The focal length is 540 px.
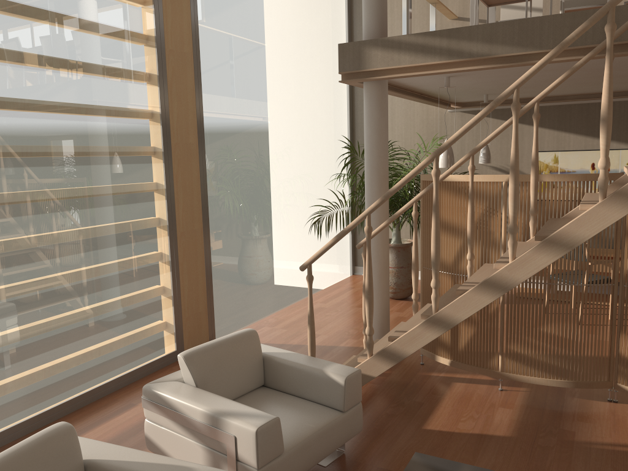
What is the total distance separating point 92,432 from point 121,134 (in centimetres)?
221

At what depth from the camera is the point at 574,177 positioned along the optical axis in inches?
147

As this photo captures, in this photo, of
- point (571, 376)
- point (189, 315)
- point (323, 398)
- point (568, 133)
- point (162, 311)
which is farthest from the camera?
point (568, 133)

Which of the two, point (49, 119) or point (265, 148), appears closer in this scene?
point (49, 119)

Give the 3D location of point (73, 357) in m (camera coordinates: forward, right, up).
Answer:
(3.98, -1.76, -0.89)

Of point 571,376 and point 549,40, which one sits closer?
point 549,40

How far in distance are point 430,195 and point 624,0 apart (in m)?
4.07

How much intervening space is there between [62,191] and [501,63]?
10.6ft

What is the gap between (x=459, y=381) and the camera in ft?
14.2

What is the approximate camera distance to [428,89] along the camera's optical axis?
5.74 meters

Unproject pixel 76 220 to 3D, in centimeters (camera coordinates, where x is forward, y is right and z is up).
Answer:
(396, -173, 11)

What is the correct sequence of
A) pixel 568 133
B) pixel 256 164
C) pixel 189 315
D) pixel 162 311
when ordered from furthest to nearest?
pixel 568 133 > pixel 256 164 > pixel 189 315 > pixel 162 311

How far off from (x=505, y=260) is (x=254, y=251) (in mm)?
3383

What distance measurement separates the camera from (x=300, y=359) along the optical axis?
10.9 ft

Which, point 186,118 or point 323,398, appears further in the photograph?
point 186,118

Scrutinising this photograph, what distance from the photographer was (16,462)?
2017mm

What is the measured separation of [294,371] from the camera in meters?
3.27

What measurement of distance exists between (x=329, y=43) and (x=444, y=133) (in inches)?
78.8

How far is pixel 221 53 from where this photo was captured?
5361 mm

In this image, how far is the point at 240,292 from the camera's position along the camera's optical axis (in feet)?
19.1

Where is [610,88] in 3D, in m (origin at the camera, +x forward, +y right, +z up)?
(2.62, 1.43, 0.71)

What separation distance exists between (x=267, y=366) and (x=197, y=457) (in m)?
0.76

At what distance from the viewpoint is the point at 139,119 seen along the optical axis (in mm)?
4443
